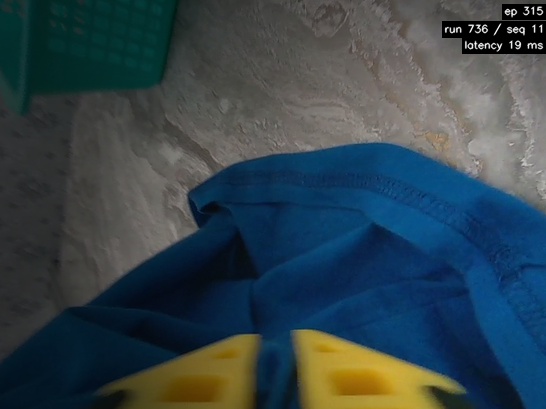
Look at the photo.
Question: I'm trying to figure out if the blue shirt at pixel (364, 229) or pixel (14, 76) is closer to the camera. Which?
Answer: the blue shirt at pixel (364, 229)

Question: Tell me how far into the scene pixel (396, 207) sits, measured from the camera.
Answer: 14.2 cm

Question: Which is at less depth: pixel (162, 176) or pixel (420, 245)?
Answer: pixel (420, 245)

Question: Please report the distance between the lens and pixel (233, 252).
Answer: 20.1 cm

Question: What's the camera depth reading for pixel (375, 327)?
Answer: 14.1 cm

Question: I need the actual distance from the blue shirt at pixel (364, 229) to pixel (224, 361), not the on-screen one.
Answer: 9.5 cm

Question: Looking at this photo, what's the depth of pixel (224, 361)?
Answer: 7.4 cm

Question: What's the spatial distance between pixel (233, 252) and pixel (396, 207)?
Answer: 9.5 cm

